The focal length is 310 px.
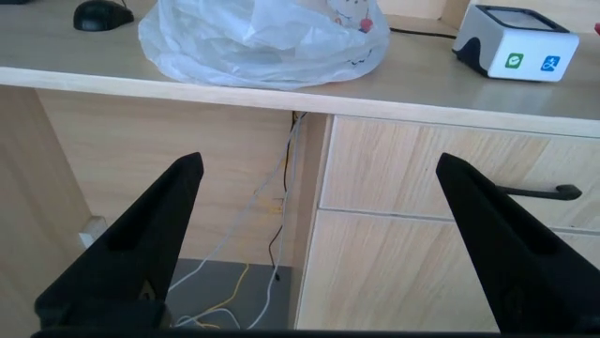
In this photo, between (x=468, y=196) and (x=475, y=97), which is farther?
(x=475, y=97)

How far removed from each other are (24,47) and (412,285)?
0.611m

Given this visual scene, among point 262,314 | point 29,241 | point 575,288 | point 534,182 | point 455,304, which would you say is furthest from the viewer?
point 262,314

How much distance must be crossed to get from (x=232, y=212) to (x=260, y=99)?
75.6 centimetres

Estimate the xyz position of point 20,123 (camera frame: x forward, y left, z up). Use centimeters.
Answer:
(72.8, 67.4, 12.4)

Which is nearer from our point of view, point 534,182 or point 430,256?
point 534,182

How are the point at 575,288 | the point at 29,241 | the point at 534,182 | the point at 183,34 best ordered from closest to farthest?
the point at 575,288
the point at 183,34
the point at 534,182
the point at 29,241

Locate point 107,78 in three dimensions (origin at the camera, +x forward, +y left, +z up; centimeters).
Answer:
(30.2, 19.2, 9.6)

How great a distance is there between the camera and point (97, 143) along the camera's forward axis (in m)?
0.859

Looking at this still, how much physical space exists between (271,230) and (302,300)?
0.532 metres

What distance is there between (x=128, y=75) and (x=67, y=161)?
0.794 m

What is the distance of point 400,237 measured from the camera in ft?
1.369

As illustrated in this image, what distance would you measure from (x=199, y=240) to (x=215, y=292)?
0.191 meters

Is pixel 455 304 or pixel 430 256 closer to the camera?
pixel 430 256

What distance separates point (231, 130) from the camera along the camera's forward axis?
2.642 feet

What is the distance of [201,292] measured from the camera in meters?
1.067

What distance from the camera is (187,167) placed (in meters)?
0.113

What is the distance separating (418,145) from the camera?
0.318 m

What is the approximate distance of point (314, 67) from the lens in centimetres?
28.2

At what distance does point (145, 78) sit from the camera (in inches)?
11.96

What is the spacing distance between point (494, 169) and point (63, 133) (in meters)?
1.015

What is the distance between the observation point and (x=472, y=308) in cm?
51.2

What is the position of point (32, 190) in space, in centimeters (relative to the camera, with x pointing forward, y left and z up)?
(78.0, 69.0, -3.9)
